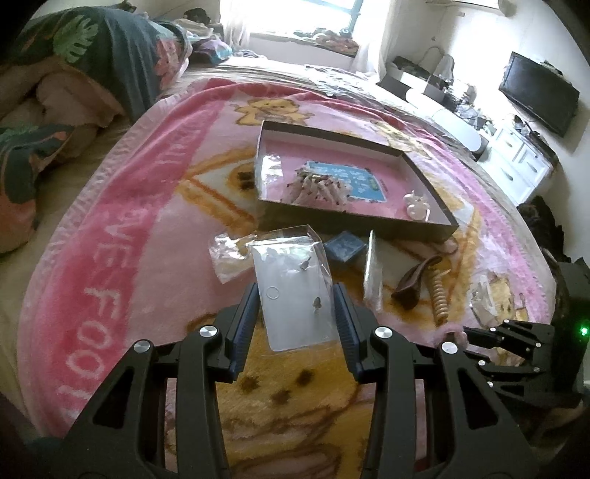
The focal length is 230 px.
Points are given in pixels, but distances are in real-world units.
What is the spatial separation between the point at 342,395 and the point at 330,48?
306.9 centimetres

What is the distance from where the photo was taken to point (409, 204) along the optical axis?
1.074ft

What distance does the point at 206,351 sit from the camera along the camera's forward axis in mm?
67

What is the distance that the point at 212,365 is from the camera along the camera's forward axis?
0.06 m

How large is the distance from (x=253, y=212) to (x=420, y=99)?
241.2 centimetres

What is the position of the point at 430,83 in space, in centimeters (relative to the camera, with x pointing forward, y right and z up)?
(178.4, 153.9, 171.2)

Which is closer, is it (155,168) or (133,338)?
(133,338)

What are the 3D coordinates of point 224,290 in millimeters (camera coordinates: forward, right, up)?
(187, -61, -48)

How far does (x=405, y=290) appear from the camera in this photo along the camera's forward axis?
20.3 cm

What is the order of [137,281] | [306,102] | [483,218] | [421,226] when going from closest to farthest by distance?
[137,281]
[421,226]
[483,218]
[306,102]

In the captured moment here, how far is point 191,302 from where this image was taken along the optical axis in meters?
0.17

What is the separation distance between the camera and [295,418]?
0.12m

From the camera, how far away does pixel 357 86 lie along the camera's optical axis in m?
1.10

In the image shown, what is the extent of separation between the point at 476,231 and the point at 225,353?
508mm

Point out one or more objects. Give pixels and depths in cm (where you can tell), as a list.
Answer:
- blue card [350, 179]
- blue box [345, 247]: 21.7 cm
- clear bag [293, 291]
- dark tray [424, 227]: 26.9 cm

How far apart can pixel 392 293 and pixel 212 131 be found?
1.315 feet

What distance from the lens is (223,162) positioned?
1.054 ft

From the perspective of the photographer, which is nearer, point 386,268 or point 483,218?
point 386,268
